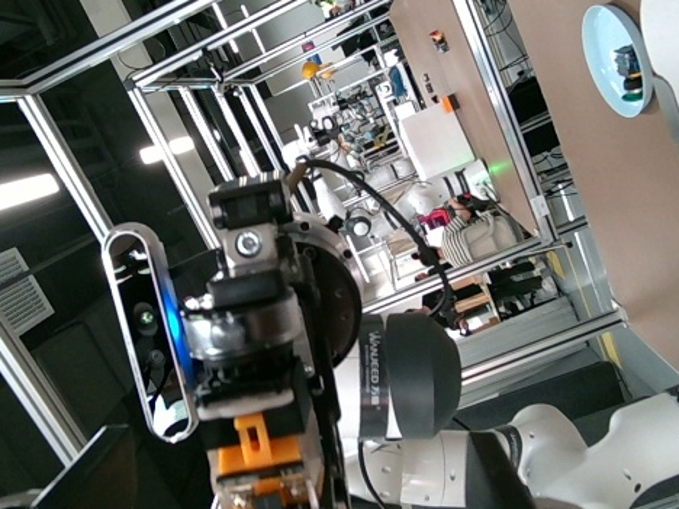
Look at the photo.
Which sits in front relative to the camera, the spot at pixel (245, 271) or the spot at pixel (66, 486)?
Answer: spot at pixel (66, 486)
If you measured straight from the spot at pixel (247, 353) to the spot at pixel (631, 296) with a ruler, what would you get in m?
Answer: 1.353
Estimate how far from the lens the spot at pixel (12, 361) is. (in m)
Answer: 0.985
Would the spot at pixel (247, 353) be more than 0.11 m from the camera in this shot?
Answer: Yes
